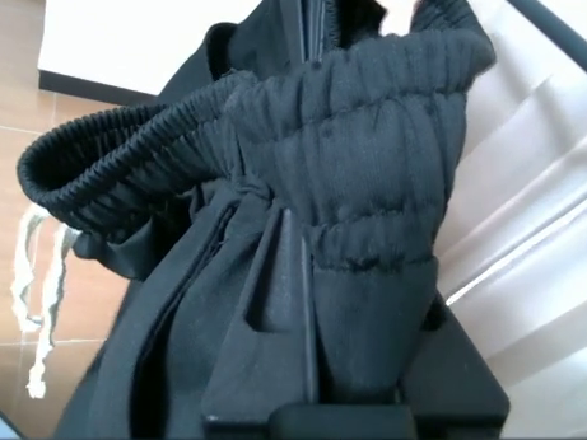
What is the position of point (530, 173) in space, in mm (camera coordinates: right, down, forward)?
(448, -88, 768)

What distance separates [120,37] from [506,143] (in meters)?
1.405

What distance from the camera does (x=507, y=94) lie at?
811mm

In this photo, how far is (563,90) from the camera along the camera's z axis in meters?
0.709

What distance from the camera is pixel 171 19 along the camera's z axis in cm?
156.3

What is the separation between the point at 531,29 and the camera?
0.773 meters

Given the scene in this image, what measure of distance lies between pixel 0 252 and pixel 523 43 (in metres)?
1.348

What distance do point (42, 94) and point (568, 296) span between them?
64.76 inches

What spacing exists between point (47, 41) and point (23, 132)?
37.6 centimetres

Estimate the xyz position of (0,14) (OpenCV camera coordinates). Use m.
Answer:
(-1.082, -0.761, 1.518)

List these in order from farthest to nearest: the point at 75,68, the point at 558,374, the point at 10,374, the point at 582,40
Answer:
the point at 75,68 → the point at 10,374 → the point at 558,374 → the point at 582,40

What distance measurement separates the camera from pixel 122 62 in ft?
5.336

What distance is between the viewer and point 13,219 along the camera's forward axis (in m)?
1.157

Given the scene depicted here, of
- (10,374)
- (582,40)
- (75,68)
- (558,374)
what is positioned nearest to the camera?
(582,40)

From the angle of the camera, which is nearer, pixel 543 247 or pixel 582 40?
pixel 582 40

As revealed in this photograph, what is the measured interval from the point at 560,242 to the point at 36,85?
1.641 meters

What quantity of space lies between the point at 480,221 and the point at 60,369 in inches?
44.06

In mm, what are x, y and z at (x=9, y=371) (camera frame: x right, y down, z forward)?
(-703, 377, 1013)

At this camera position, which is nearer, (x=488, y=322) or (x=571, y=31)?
(x=571, y=31)

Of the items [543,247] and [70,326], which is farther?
[70,326]

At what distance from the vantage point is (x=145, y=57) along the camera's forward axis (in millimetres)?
1648

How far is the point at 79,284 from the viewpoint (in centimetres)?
129.8

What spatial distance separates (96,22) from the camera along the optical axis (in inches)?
57.84
